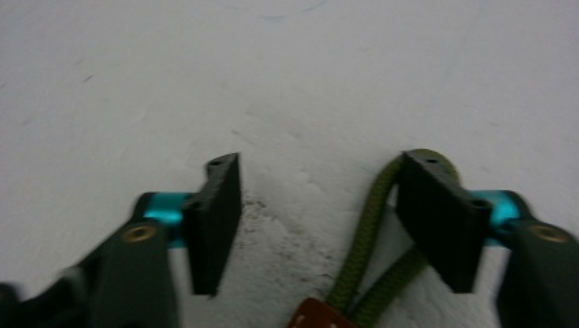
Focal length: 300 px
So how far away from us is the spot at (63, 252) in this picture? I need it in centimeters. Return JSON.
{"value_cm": 10.2}
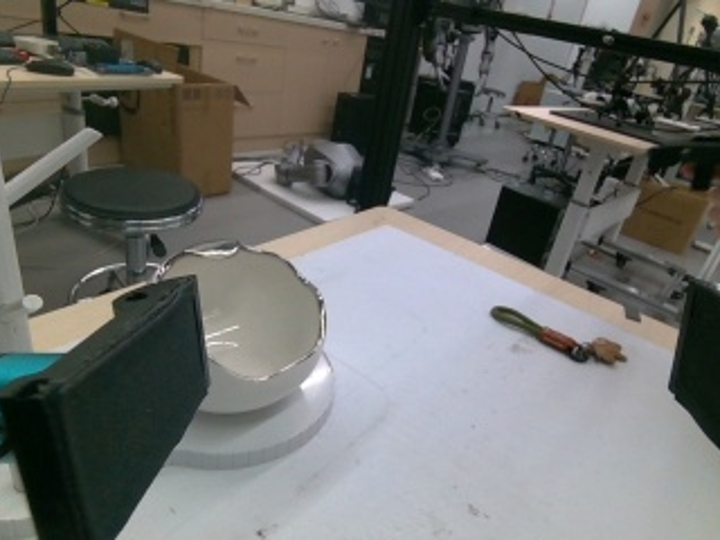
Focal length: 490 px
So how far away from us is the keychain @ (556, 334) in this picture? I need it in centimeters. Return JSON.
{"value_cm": 55.5}
